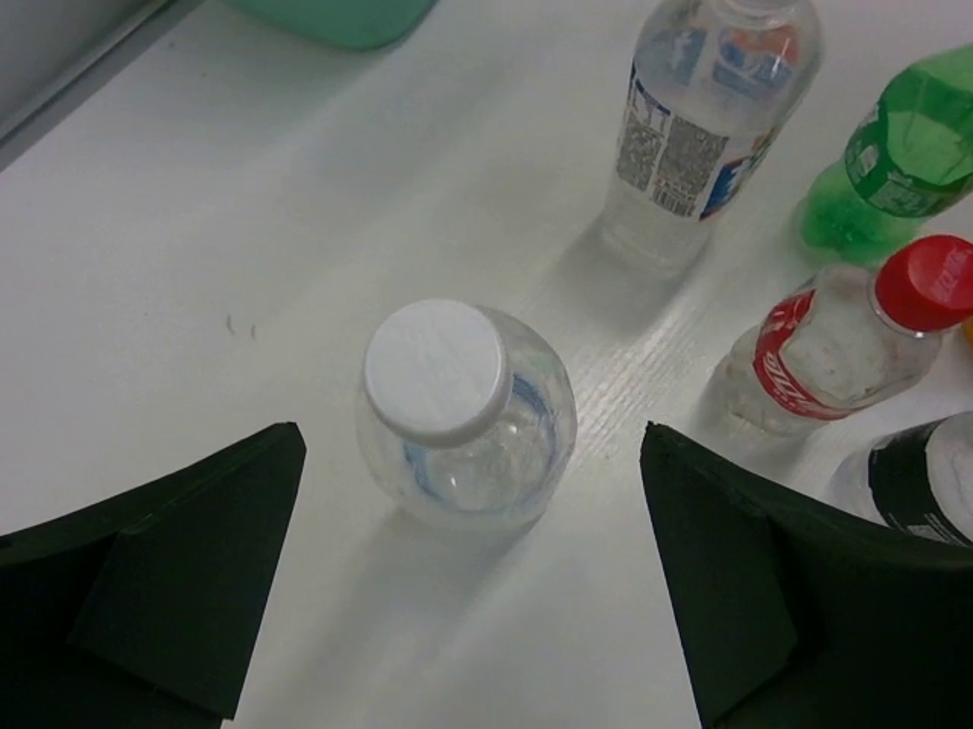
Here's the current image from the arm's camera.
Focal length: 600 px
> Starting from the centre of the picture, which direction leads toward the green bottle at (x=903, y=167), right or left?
Right.
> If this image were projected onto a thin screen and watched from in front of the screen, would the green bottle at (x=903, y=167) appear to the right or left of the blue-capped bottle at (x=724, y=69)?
Right.
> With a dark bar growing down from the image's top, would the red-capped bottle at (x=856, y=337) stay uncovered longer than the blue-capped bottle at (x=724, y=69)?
Yes.
